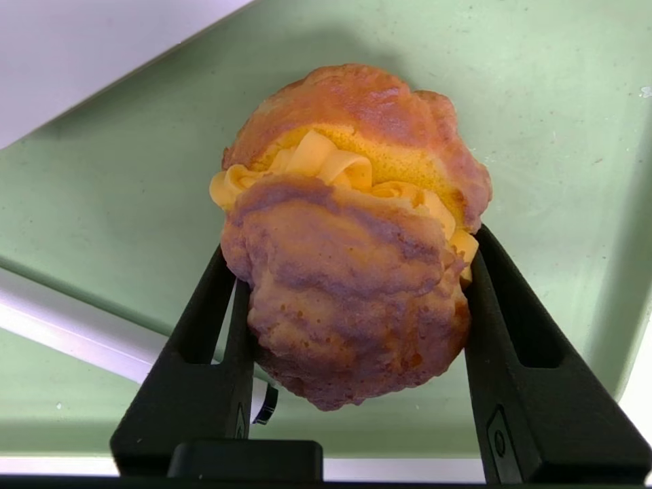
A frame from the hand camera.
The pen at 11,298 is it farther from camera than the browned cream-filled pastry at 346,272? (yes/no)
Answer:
Yes.
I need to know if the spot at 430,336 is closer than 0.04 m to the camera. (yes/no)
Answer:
No.
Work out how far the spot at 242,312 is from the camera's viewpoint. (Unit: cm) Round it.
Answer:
10 cm.
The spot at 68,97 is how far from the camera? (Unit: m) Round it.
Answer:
0.09 m.
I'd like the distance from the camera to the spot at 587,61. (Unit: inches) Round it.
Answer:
4 in.
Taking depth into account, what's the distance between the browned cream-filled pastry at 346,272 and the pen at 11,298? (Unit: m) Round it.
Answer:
0.12 m.
